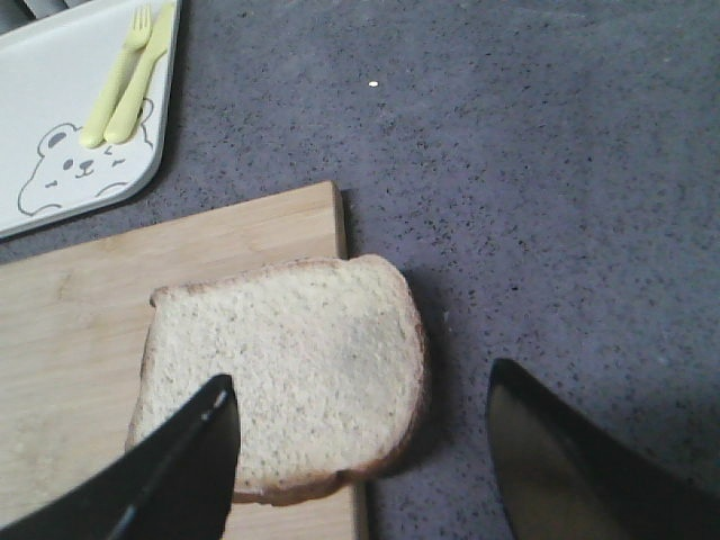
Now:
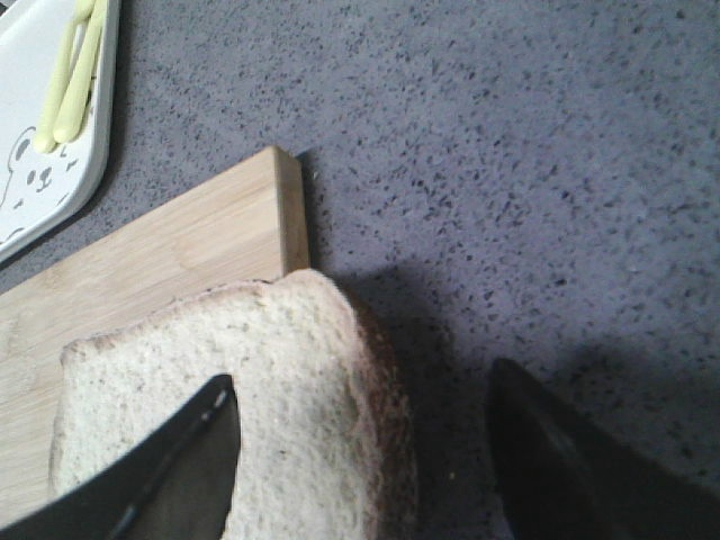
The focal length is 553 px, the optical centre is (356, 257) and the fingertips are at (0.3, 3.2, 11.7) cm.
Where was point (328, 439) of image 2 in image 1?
[386, 349]
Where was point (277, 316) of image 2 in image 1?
[350, 280]
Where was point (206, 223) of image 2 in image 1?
[272, 222]
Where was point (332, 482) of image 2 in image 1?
[388, 370]
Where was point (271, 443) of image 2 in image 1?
[345, 351]
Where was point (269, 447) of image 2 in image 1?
[344, 353]
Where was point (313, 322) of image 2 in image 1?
[376, 285]
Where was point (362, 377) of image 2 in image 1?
[411, 316]
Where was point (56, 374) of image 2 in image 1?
[120, 315]
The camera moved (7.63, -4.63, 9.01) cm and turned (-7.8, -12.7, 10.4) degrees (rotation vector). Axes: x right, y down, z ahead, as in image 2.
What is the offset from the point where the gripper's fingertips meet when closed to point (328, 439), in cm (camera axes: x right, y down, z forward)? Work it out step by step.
Match in image 1: (386, 349)
Lens distortion: small
Corrected for the turn = (386, 349) rotated by (7.8, 12.7, -10.4) degrees = (521, 257)
Shift in x = 521 - 328 = 193 px
Pixels from centre = 521 - 356 = 165 px
Depth = (focal length * move right - pixels from centre * move ahead) / shift = (553 * 7.63 - 165 * 9.01) / 193 = (4219.39 - 1486.65) / 193 = 2732.74 / 193 = 14.2 cm
Right of the camera = (x - centre x) * depth / focal length = (328 - 356) * 14.2 / 553 = -0.7 cm
Down from the camera = (y - centre y) * depth / focal length = (439 - 257) * 14.2 / 553 = 4.7 cm
From the fingertips = (right, down, depth) - fingertips = (-0.7, 4.7, 14.2) - (0.3, 3.2, 11.7) = (-1.0, 1.5, 2.5) cm
Between the fingers? no
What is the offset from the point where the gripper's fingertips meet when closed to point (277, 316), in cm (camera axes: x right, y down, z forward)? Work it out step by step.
Match in image 1: (350, 280)
Lens distortion: small
Corrected for the turn = (350, 280) rotated by (7.8, 12.7, -10.4) degrees = (471, 194)
Shift in x = 471 - 277 = 194 px
Pixels from centre = 471 - 356 = 115 px
Depth = (focal length * move right - pixels from centre * move ahead) / shift = (553 * 7.63 - 115 * 9.01) / 194 = (4219.39 - 1036.15) / 194 = 3183.24 / 194 = 16.4 cm
Right of the camera = (x - centre x) * depth / focal length = (277 - 356) * 16.4 / 553 = -2.3 cm
Down from the camera = (y - centre y) * depth / focal length = (316 - 257) * 16.4 / 553 = 1.7 cm
From the fingertips = (right, down, depth) - fingertips = (-2.3, 1.7, 16.4) - (0.3, 3.2, 11.7) = (-2.6, -1.5, 4.7) cm
Between the fingers? no
